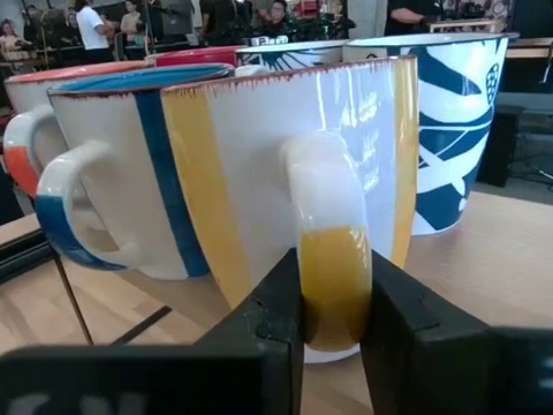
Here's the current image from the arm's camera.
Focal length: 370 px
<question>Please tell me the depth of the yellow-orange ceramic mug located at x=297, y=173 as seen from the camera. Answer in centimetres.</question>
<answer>8.2 cm</answer>
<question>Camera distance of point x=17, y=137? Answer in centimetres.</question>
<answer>19.5 cm</answer>
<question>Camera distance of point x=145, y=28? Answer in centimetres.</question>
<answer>386.6 cm</answer>
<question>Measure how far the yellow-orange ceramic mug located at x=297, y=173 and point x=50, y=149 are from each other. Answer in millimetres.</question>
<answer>177 mm</answer>
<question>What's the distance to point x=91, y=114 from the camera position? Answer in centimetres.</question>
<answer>15.2 cm</answer>
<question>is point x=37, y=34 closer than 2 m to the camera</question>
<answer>No</answer>
